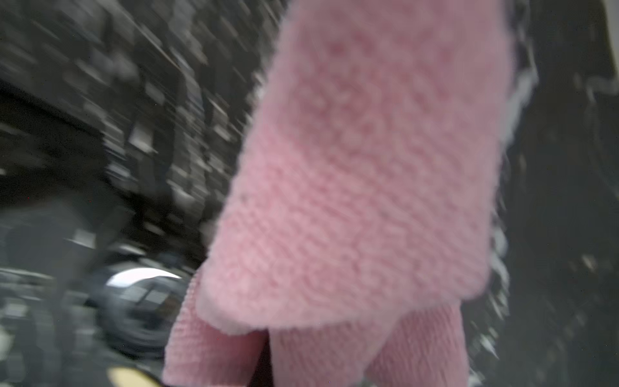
what is distance of the spot at (117, 42) to the camera
A) 18.0 centimeters B) 10.7 centimeters C) 6.3 centimeters
Answer: B)
What distance separates the spot at (50, 58) from the camera?
A) 21.3 centimeters B) 11.0 centimeters
Answer: B)
How far away does the spot at (52, 303) sit from the point where this was shot?
A) 5.9 centimeters B) 11.6 centimeters C) 22.8 centimeters
Answer: B)
Estimate depth: the spot at (102, 168).
A) 11.0 centimeters B) 5.1 centimeters
Answer: A)
